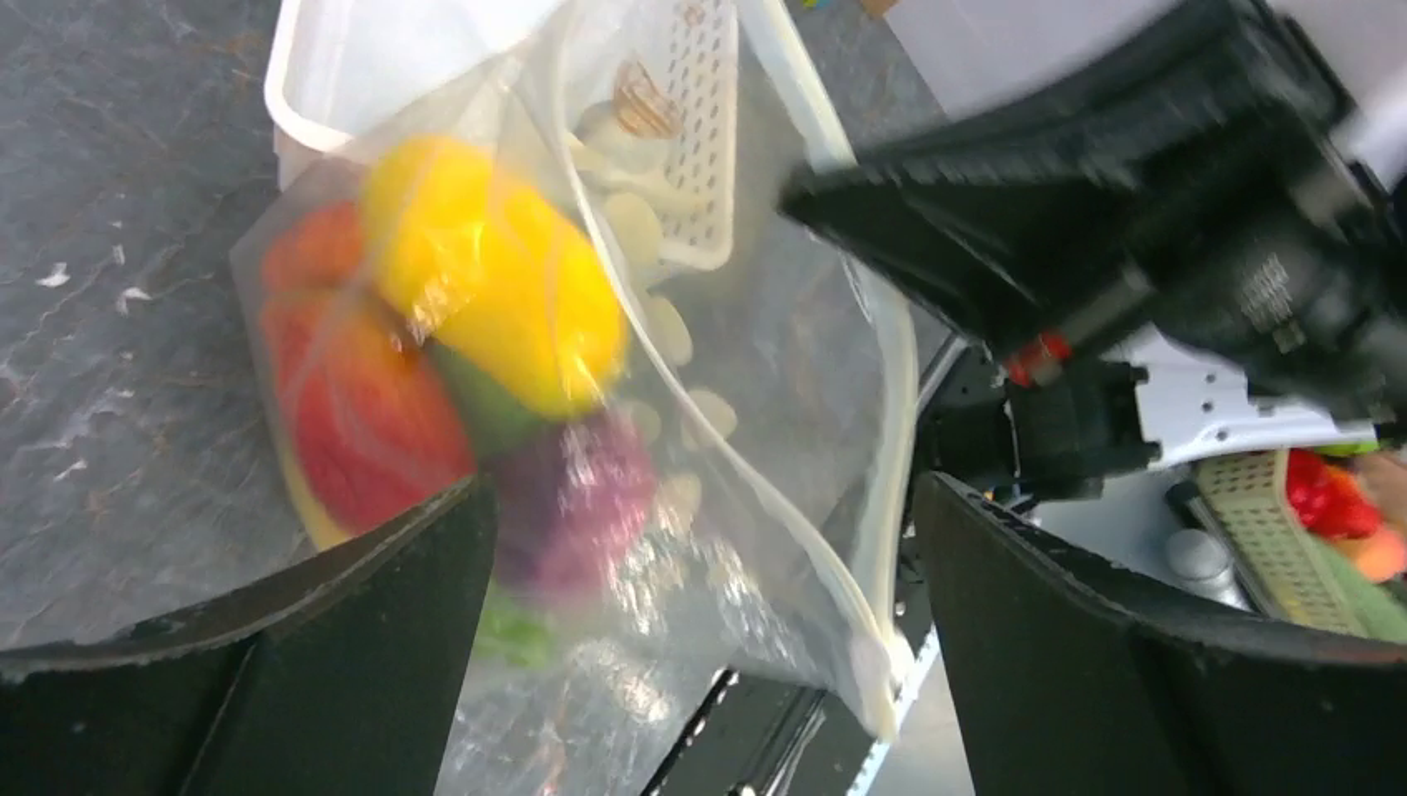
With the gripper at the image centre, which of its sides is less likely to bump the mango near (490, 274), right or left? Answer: right
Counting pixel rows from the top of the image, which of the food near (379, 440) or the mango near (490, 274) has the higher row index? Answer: the food
